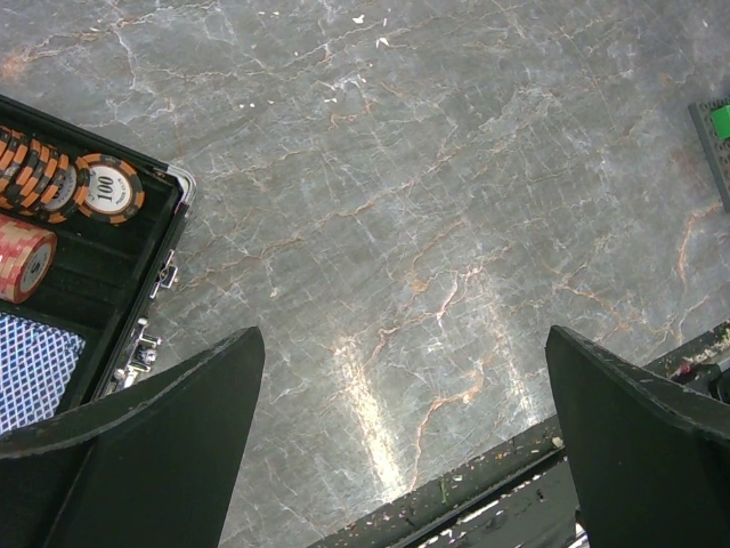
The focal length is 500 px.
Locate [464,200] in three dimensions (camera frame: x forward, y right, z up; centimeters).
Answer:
(39.5, 8.1, 6.0)

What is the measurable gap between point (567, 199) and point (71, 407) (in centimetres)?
39.4

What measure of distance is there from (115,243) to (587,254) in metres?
0.368

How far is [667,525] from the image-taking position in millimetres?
76

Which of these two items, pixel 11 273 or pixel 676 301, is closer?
pixel 11 273

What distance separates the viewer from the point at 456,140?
1.320 ft

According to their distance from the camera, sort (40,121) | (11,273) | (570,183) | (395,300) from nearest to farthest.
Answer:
(11,273)
(40,121)
(395,300)
(570,183)

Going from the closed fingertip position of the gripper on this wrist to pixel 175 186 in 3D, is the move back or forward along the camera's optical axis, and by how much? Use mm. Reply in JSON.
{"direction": "forward", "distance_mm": 137}

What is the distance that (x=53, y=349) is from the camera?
26.5 cm

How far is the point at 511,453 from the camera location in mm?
375

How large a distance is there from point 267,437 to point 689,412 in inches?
10.89

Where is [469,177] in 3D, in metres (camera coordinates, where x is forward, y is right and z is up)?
(0.400, 0.086, 0.079)

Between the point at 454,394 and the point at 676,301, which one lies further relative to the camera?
the point at 676,301

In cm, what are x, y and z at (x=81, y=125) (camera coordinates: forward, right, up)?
(31.3, -17.0, 9.0)

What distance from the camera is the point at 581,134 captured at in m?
0.450

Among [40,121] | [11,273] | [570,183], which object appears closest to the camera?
[11,273]

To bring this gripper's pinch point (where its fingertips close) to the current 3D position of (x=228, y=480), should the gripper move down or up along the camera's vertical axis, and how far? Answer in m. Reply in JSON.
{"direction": "down", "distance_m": 0.031}

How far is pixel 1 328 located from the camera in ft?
0.852

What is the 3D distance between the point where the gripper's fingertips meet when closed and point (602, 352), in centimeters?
5.7

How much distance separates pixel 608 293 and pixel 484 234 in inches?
5.44

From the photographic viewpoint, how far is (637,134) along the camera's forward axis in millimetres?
477

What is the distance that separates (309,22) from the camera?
0.376 meters

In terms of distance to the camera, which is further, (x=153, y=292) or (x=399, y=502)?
(x=399, y=502)

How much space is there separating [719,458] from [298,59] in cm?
36.8

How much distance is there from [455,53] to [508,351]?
0.836 feet

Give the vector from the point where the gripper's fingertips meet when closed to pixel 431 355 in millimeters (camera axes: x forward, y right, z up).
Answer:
(214, 38, -41)

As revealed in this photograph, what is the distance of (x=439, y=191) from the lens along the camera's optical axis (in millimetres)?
389
